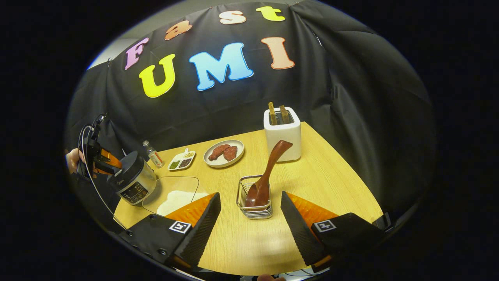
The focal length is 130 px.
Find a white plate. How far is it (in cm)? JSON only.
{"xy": [219, 163], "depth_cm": 53.9}
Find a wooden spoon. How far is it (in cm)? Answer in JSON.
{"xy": [257, 198], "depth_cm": 25.2}
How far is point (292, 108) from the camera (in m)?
0.808
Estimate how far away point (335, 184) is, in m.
0.301
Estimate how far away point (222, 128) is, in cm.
79.7
